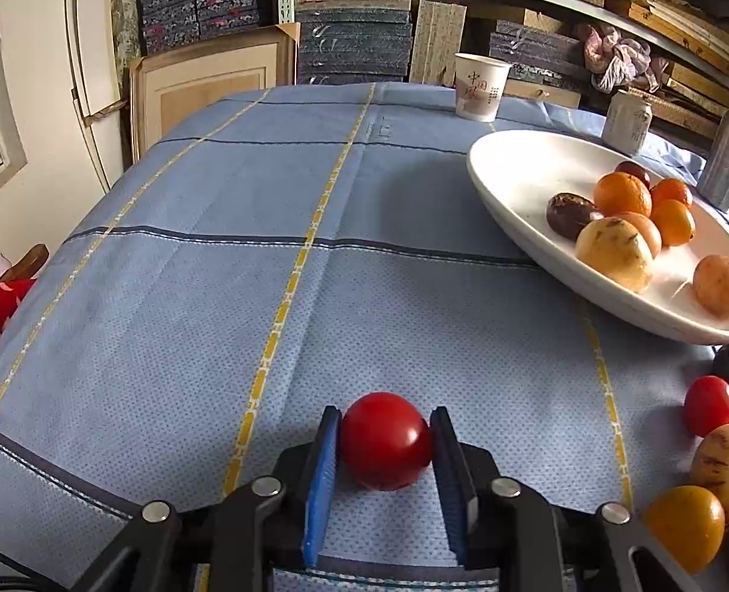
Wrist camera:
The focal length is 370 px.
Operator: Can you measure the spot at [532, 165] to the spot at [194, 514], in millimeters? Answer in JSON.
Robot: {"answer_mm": 324}
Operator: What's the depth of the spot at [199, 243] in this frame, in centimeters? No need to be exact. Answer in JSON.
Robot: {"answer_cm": 21}
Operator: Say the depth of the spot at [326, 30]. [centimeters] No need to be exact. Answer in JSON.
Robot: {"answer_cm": 101}
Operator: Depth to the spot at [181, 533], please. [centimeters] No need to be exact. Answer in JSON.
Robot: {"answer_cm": 6}
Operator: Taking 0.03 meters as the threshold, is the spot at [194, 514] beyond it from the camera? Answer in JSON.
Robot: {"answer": true}
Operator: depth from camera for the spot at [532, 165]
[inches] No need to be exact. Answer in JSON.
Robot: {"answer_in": 11}
